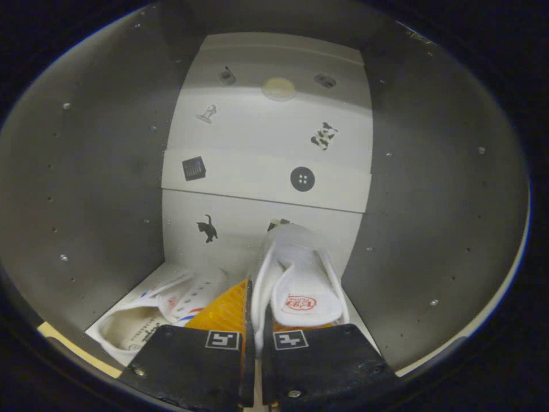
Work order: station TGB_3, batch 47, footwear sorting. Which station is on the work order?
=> TGB_3
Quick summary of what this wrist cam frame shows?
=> A gripper with orange fingers is at a white shoe, with another white shoe to the left and a pale panel with small dark pictures behind them.
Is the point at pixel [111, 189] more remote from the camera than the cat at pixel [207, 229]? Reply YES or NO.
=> NO.
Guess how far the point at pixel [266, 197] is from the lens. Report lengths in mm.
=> 289
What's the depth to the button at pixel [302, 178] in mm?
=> 289
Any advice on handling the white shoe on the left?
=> Grip it gently so the soft upper doesn't get crushed or scuffed.
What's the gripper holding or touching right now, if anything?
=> A white shoe, by the look of it
